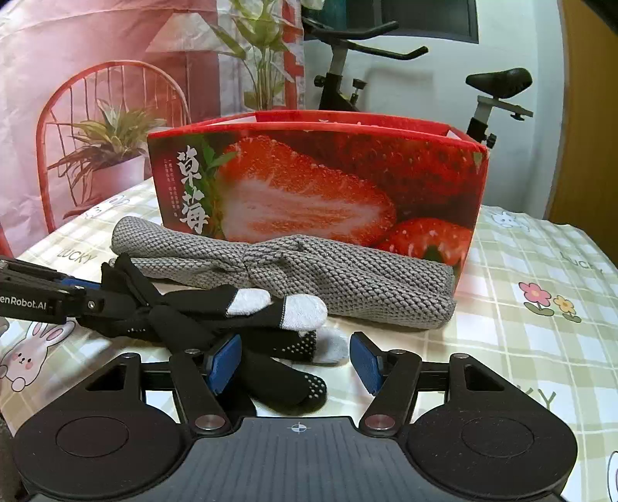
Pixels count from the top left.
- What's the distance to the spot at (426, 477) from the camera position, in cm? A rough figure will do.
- 4 centimetres.
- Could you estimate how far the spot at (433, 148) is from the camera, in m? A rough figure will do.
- 0.16 metres.
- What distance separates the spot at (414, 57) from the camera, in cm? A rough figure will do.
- 88 centimetres.
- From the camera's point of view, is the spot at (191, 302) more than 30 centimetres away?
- No.
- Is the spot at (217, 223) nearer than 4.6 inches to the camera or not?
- No.
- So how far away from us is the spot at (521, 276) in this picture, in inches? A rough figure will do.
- 9 inches.
